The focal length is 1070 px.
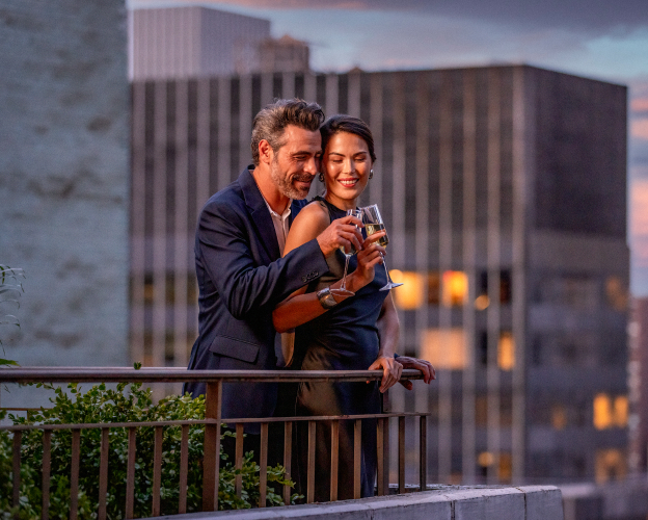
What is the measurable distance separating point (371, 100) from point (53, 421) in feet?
165

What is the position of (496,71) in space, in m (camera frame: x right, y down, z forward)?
(8.41, -9.17, 51.94)

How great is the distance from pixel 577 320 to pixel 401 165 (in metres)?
12.2

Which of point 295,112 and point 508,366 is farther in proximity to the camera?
point 508,366

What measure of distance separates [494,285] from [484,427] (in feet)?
22.7

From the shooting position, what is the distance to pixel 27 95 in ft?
42.1

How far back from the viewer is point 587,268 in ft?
180

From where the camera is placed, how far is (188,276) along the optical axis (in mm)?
56031

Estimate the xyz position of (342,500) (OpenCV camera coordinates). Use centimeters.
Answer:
(7, 94, 418)

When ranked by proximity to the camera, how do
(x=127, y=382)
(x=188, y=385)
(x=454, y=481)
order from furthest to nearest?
1. (x=454, y=481)
2. (x=188, y=385)
3. (x=127, y=382)

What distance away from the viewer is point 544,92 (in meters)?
52.3

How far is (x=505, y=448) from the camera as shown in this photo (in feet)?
167

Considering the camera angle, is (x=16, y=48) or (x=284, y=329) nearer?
(x=284, y=329)

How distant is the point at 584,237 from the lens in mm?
54781

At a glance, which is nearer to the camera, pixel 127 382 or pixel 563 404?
pixel 127 382

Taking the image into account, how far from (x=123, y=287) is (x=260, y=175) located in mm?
9781

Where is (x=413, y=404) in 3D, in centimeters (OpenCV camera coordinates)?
(428, 686, 5091)

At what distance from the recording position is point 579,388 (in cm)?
5434

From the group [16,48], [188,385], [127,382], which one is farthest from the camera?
[16,48]

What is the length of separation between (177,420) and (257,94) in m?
51.5

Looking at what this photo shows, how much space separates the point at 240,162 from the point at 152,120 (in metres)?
5.59

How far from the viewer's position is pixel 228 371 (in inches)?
147

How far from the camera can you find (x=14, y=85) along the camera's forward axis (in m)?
12.7
